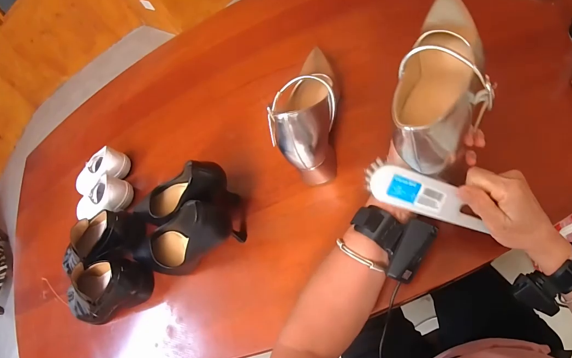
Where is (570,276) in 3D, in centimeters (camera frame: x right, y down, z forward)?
(29.6, 11.2, 25.2)

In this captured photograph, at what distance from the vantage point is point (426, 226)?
0.324 metres

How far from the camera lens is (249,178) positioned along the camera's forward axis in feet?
1.661

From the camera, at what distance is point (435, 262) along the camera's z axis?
0.393 meters

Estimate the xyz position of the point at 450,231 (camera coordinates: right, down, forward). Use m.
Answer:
(0.219, 0.074, 0.411)

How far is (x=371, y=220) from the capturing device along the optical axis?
0.348 meters

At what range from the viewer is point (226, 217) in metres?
0.412

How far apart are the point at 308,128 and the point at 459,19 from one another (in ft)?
0.717

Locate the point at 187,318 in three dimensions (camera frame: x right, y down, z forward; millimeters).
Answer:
(-158, 207, 465)

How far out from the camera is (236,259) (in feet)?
1.540

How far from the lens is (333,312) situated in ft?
1.101

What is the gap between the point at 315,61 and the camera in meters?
0.526

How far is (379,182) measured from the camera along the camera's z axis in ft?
0.947

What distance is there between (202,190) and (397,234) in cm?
23.4
